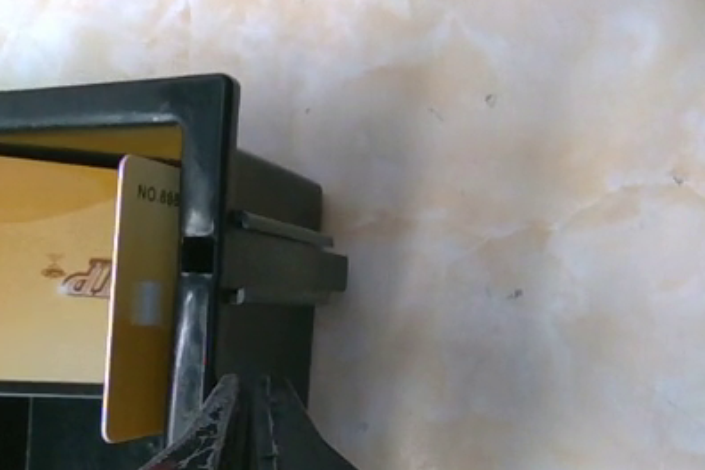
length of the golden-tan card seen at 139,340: 5.2 cm.
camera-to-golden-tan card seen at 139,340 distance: 14.3 cm.
